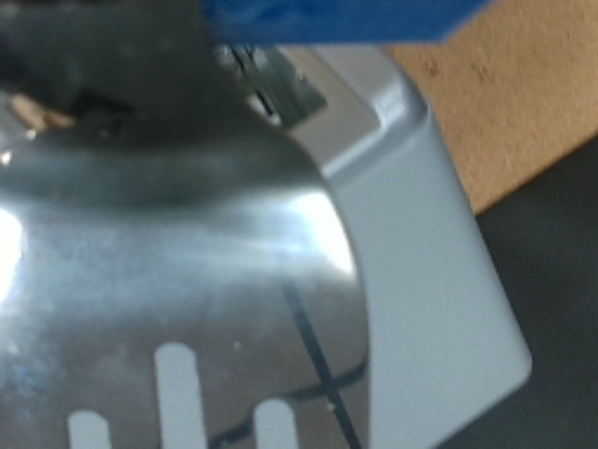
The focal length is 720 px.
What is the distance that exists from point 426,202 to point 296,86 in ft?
0.25

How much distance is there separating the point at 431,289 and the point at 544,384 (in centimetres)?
27.7

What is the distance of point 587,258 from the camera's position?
589 millimetres

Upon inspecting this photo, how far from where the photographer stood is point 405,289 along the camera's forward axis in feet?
0.96

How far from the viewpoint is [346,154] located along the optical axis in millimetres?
247

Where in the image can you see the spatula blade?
(161, 282)

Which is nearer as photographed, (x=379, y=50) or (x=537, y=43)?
(x=379, y=50)

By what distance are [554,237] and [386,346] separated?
0.36 m

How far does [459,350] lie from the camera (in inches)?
12.99

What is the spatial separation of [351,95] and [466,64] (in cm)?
33.7

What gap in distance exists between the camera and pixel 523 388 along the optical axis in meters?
0.53

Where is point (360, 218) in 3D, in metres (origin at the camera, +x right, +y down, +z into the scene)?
(0.022, -0.002, 0.261)

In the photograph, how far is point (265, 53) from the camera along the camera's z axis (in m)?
0.32

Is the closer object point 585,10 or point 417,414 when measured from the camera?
point 417,414

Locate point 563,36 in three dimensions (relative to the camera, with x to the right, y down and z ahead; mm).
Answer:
(212, -151, 583)

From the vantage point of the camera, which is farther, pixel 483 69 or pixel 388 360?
pixel 483 69

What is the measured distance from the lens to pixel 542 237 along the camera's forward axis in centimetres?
61.8

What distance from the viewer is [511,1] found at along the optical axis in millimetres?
546
